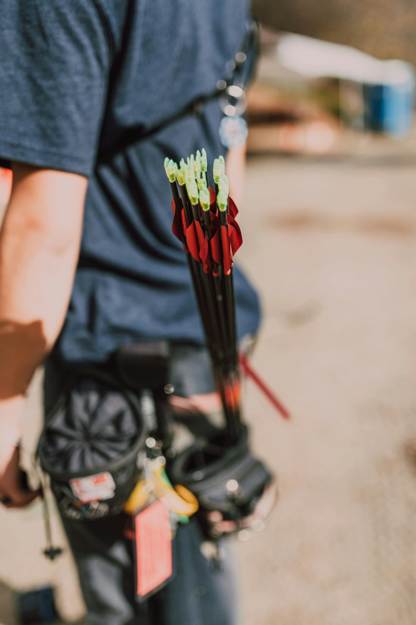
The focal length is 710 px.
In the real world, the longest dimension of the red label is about 149 mm.
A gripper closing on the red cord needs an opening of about 11 mm.
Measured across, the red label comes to 56 mm.
